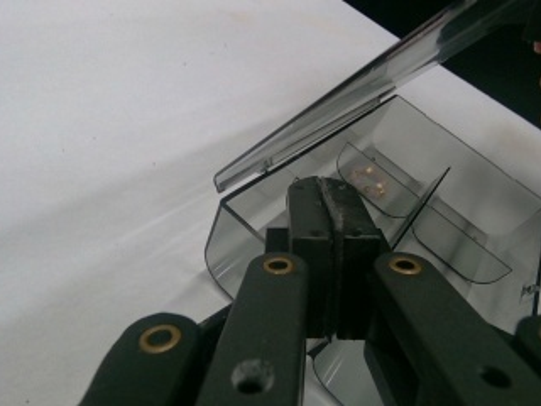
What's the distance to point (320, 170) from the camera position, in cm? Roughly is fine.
24 cm
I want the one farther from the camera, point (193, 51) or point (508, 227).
point (193, 51)
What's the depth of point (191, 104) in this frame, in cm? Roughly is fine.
24 cm
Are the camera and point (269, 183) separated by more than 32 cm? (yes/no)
no
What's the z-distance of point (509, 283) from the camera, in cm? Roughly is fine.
19 cm
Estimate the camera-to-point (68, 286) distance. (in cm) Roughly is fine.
14 cm
